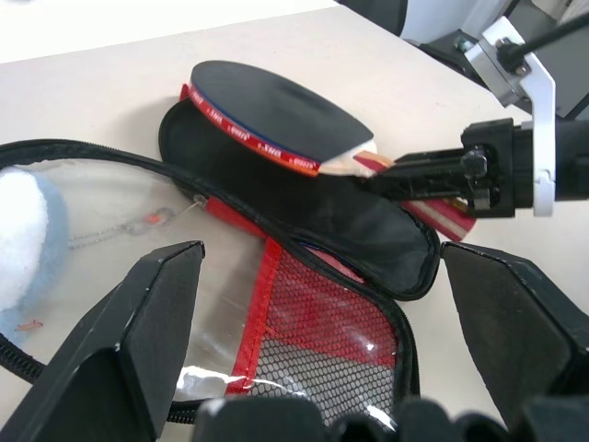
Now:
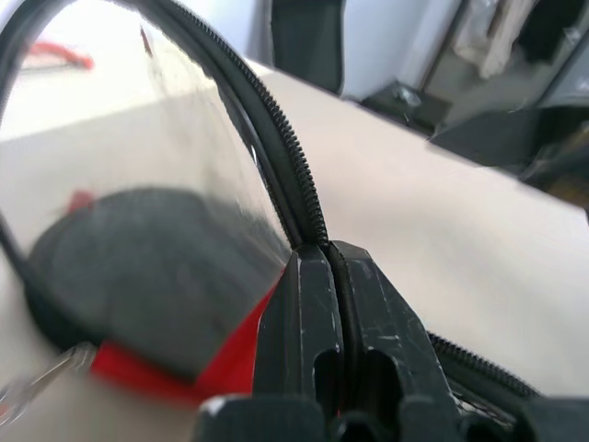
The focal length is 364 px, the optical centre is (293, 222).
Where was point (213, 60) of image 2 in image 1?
moved
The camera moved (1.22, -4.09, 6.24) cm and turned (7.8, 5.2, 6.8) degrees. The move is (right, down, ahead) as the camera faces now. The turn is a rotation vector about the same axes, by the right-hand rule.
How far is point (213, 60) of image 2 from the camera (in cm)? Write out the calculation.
Same point in image 1: it moved, so can't triangulate
Depth by eye ≈ 9.0 cm
